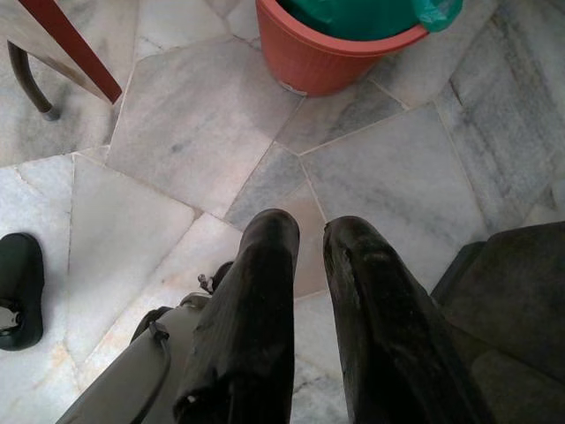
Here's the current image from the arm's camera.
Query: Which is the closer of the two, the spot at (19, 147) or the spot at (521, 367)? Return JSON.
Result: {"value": "spot at (521, 367)"}
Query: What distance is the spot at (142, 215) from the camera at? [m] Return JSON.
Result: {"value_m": 0.622}
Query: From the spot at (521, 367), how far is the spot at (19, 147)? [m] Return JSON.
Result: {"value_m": 0.788}
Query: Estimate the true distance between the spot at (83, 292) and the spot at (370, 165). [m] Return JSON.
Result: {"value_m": 0.558}
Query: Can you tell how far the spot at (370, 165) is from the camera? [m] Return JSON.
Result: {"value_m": 0.663}
